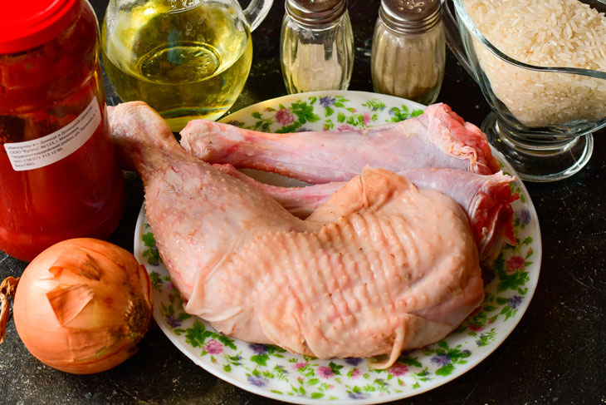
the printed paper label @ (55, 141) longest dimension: 5.4 cm
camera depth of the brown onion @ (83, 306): 57.6 cm
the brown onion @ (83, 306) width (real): 7.5 cm
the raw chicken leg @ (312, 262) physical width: 10.5 cm
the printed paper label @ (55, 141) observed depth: 58.9 cm
